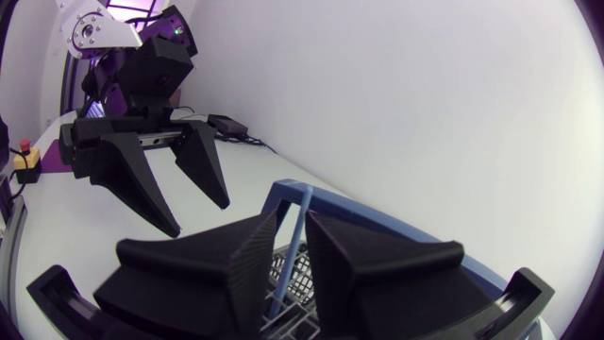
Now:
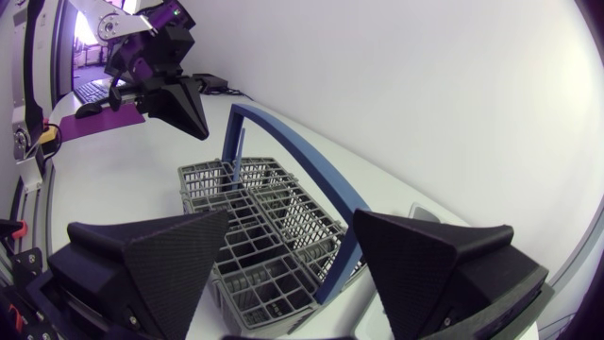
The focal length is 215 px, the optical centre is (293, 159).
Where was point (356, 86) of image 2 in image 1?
[402, 145]
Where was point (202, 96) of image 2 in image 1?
[218, 144]
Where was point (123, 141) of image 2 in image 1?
hidden
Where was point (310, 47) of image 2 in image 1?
[348, 96]
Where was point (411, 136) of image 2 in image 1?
[461, 203]
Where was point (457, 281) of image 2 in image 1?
on the gripper
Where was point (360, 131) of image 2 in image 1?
[405, 198]
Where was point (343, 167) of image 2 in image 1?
hidden
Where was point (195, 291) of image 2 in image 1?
on the gripper
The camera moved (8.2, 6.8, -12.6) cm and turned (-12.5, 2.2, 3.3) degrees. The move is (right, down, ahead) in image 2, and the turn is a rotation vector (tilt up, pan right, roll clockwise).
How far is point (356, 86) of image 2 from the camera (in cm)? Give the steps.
Match in image 1: (402, 145)
Lens distortion: too large to triangulate
Depth by eye ≈ 70.6 cm
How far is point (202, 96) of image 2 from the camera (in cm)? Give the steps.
Match in image 1: (218, 144)
Lens distortion: too large to triangulate
Depth by eye ≈ 92.9 cm
